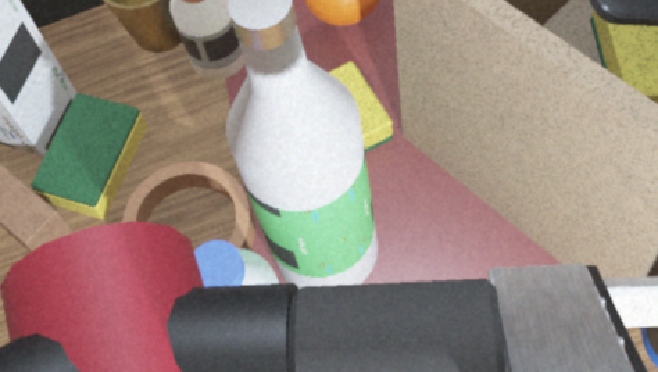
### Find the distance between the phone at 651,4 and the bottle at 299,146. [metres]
0.235 m

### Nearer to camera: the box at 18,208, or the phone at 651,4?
The phone

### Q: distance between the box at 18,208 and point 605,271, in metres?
0.411 m

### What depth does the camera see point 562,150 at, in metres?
0.582 m

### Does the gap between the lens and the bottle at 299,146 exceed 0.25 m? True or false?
True

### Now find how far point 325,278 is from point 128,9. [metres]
0.259 m

